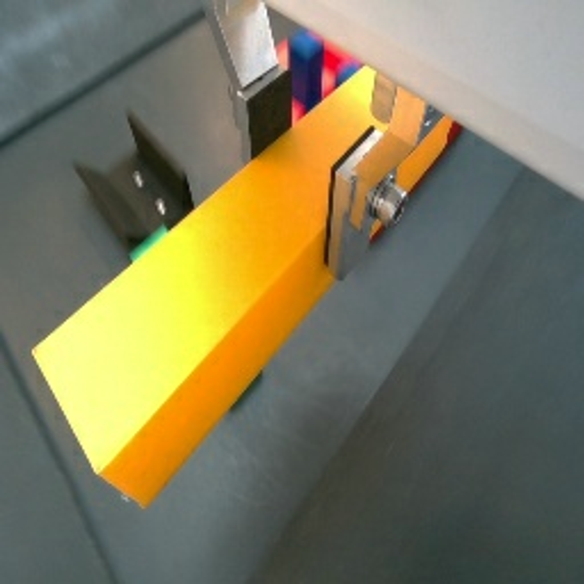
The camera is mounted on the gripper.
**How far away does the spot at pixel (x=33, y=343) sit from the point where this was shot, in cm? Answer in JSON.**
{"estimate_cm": 37.5}

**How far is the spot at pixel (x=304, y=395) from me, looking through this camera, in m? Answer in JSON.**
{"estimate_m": 0.351}

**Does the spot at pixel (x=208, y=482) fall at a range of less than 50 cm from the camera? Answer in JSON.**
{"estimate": true}

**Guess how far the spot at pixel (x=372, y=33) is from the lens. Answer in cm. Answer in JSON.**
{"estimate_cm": 6.8}

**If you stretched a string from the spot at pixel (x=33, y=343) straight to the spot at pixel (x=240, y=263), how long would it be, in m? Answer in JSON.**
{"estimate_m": 0.360}

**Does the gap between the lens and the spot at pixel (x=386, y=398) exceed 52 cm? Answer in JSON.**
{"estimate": false}

